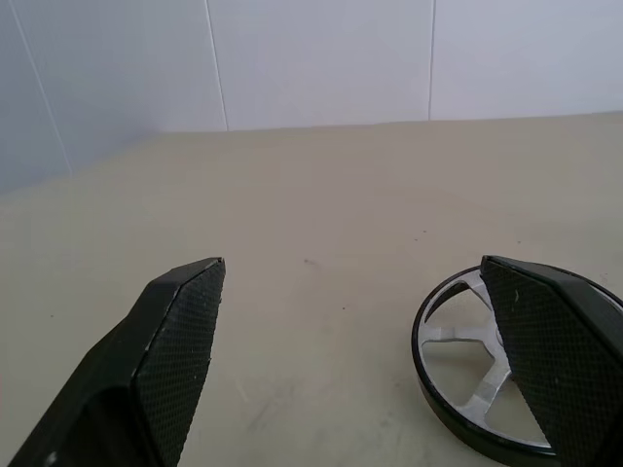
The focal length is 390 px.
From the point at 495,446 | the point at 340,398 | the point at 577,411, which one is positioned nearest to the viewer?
the point at 577,411

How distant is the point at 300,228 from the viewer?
12.79 inches

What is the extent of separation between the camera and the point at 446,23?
1.919 ft

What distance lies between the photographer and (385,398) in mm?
164

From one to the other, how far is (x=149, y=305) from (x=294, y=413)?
11.2 cm

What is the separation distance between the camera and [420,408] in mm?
160

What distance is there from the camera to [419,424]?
153 mm

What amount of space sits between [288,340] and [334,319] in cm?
2.9

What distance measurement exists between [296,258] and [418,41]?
19.36 inches

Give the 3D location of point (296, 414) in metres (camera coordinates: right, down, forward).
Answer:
(-0.007, 0.076, 0.160)

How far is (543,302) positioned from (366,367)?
11.8cm

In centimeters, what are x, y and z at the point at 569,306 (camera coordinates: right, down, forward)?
(4.6, 1.3, 6.8)

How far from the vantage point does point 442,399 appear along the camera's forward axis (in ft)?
0.476

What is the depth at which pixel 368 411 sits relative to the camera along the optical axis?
0.160m

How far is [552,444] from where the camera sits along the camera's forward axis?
2.90 inches

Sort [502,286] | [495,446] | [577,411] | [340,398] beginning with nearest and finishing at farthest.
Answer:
1. [577,411]
2. [502,286]
3. [495,446]
4. [340,398]

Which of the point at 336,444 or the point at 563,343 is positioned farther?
the point at 336,444

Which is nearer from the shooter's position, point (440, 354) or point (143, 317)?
point (143, 317)

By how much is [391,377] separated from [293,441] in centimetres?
5.3

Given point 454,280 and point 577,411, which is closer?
point 577,411

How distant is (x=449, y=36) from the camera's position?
592 mm

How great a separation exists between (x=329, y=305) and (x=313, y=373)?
5.2cm

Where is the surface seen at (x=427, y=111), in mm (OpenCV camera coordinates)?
(194, -212, 647)
